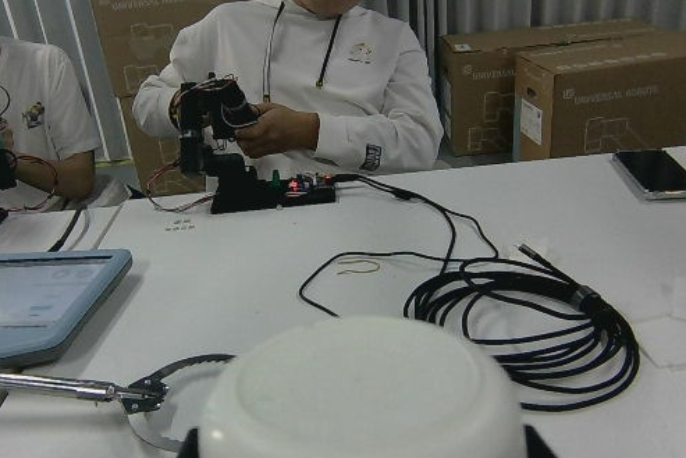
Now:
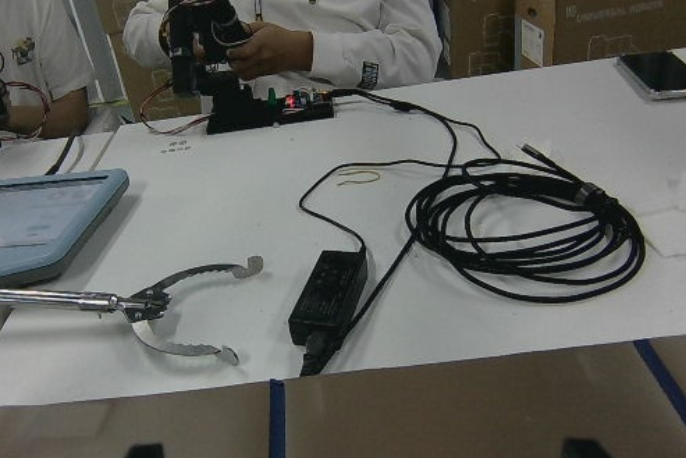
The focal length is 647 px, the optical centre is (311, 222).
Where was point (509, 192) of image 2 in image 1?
[507, 291]
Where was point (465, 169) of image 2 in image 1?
[463, 266]
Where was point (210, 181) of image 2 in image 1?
[212, 264]
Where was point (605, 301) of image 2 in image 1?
[599, 412]
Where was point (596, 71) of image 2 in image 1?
[592, 167]
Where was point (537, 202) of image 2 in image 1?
[534, 304]
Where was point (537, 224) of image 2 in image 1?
[534, 328]
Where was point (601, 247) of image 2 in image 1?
[596, 353]
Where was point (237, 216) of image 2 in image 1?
[237, 302]
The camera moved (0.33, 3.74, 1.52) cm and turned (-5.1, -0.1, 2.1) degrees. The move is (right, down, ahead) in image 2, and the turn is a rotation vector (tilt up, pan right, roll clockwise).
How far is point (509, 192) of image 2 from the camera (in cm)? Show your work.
Same point in image 1: (507, 291)
Lens distortion: small
Without the rotation = (507, 291) rotated by (5.1, 0.1, -2.1) degrees = (509, 226)
Parallax in y = 226 − 192 = 34 px
Pixels from centre = 226 − 222 = 4 px
Depth = (focal length × move down − pixels from centre × move ahead) / parallax = (647 × 3.74 − 4 × 1.52) / 34 = (2419.78 − 6.08) / 34 = 2413.7 / 34 = 71.0 cm
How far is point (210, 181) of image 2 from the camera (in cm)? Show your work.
Same point in image 1: (212, 264)
Lens distortion: small
Without the rotation = (212, 264) rotated by (5.1, 0.1, -2.1) degrees = (214, 210)
Parallax in y = 210 − 181 = 29 px
Pixels from centre = 210 − 222 = -12 px
Depth = (focal length × move down − pixels from centre × move ahead) / parallax = (647 × 3.74 − (-12) × 1.52) / 29 = (2419.78 − (-18.24)) / 29 = 2438.02 / 29 = 84.1 cm
